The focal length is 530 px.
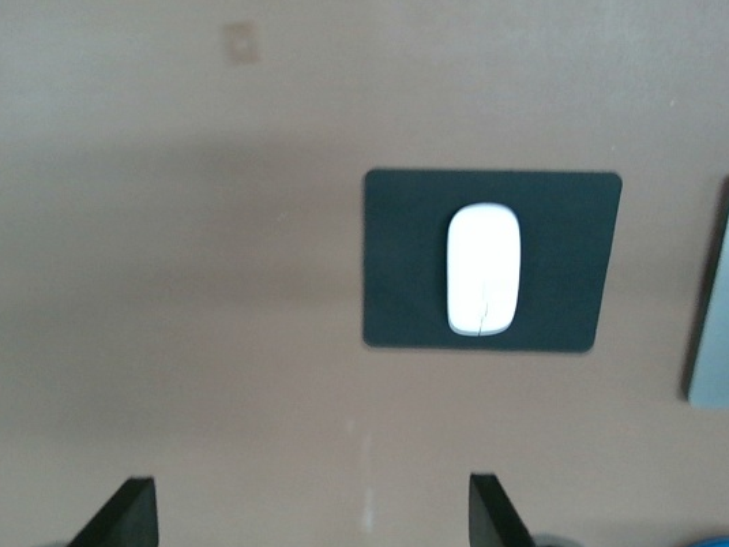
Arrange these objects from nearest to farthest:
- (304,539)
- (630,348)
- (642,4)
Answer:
1. (642,4)
2. (630,348)
3. (304,539)

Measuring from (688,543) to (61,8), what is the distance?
0.759m

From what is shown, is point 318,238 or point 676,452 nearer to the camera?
point 318,238

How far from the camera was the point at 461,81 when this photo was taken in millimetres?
402

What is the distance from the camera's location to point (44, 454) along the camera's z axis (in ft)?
1.774

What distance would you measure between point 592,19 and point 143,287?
0.420 meters

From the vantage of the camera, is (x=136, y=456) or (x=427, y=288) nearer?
(x=427, y=288)

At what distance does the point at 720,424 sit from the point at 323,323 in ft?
1.261

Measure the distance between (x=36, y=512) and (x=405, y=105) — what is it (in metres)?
0.582

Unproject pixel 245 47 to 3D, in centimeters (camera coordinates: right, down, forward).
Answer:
(-9.0, -17.1, 39.7)

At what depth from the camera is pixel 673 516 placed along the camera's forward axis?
538 millimetres

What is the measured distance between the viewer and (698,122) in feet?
1.332

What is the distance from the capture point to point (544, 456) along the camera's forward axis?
1.701ft

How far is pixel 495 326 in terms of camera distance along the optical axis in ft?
1.518

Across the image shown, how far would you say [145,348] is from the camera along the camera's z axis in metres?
0.492

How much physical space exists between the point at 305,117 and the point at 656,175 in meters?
0.279

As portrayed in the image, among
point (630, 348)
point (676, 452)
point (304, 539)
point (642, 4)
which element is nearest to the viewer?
point (642, 4)

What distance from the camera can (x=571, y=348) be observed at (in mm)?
477

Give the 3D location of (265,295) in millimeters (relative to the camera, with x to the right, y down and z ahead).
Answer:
(-89, 19, 469)

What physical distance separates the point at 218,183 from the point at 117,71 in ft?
0.370

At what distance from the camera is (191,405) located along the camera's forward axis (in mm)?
512

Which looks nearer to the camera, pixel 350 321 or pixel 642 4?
pixel 642 4

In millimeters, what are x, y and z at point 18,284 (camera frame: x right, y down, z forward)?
(-319, 10, 474)
